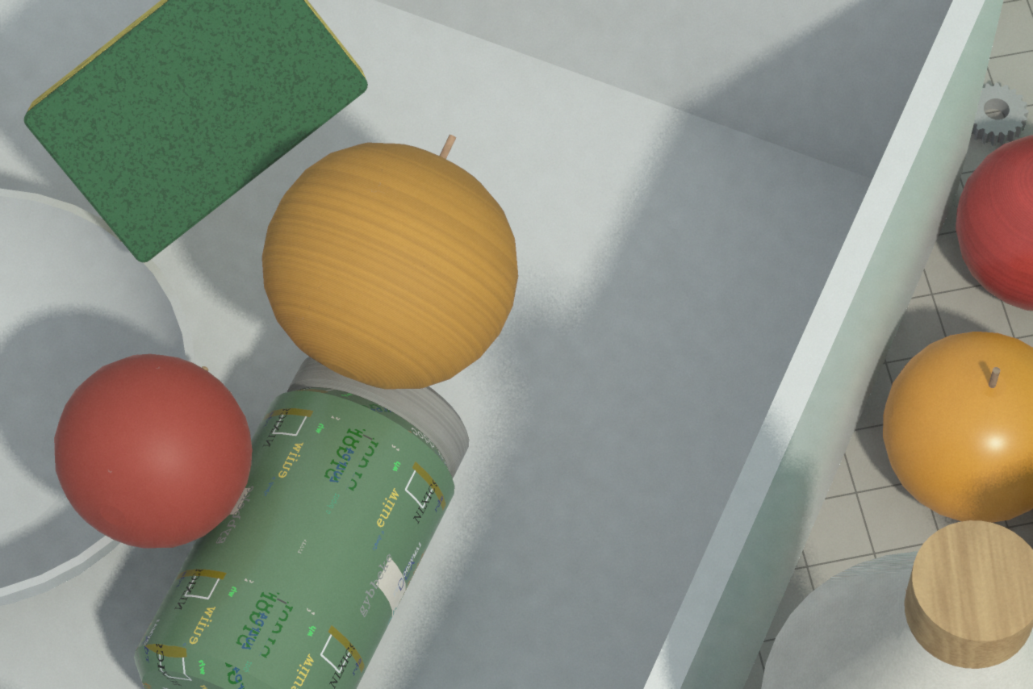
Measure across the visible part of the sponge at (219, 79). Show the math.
Physical size: about 9.9 cm
Edge pixels: (79, 190), (312, 7)
Size in the image = sqrt((312 - 79)^2 + (190 - 7)^2) = 296 px
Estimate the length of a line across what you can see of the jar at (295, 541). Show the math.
Physical size: about 6.3 cm
Edge pixels: (233, 508), (400, 599)
Size in the image = sqrt((400 - 233)^2 + (599 - 508)^2) = 190 px
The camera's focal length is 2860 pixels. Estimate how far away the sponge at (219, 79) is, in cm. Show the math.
Distance = focal length * physical size / size in the image = 2860 * 9.9 / 296 = 95.7 cm
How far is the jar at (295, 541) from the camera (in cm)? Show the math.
Distance = focal length * physical size / size in the image = 2860 * 6.3 / 190 = 94.8 cm
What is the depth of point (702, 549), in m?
0.991
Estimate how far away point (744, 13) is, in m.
1.012
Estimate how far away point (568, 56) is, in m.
1.082
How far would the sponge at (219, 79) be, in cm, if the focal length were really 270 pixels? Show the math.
Distance = focal length * physical size / size in the image = 270 * 9.9 / 296 = 9.0 cm
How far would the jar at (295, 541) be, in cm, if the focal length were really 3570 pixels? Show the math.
Distance = focal length * physical size / size in the image = 3570 * 6.3 / 190 = 118.4 cm
